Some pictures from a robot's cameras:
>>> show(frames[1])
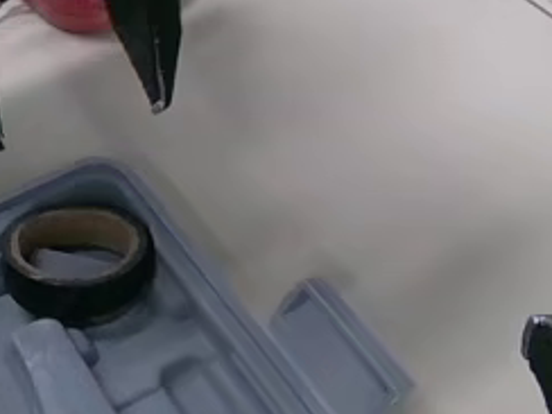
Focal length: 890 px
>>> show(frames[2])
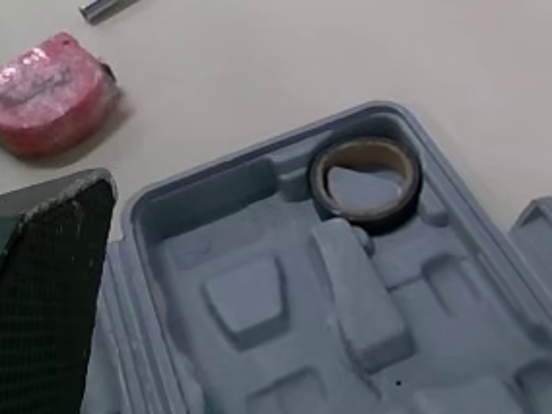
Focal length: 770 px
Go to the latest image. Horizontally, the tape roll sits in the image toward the right.
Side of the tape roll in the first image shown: left.
